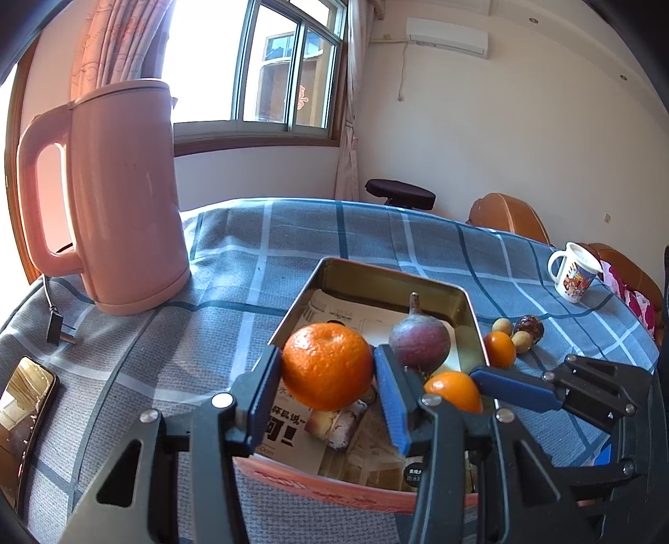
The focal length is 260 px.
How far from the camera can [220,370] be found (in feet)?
0.58

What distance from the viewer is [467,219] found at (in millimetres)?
2173

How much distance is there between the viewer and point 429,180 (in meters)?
2.17

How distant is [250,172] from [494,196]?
60.72 inches

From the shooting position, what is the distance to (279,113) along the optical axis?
1.43 metres

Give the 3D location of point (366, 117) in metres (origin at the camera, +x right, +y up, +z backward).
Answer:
(0.384, 1.666, -2.106)

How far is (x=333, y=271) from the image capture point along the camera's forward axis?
258 millimetres

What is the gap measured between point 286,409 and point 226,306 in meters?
0.12

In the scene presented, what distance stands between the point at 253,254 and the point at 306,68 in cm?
197.9

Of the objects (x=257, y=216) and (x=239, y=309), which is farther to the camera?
(x=257, y=216)

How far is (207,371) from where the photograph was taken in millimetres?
173

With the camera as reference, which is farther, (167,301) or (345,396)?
(167,301)

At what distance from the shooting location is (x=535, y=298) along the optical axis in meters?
0.33

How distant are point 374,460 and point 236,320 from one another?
16.4 cm

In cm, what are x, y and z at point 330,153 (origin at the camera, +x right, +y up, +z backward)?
(3.0, 117.1, -203.9)

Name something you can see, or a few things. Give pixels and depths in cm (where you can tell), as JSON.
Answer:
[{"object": "metal tin", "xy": [393, 274], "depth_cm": 24.5}, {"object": "purple passion fruit", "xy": [419, 341], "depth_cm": 17.0}, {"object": "bumpy mandarin", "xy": [328, 366], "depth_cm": 10.6}, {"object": "blue checked tablecloth", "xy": [234, 318], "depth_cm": 22.3}, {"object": "pink kettle", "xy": [126, 197], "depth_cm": 17.2}, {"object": "phone", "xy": [25, 414]}]

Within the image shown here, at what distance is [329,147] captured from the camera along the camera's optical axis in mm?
1984

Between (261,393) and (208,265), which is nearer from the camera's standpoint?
(261,393)
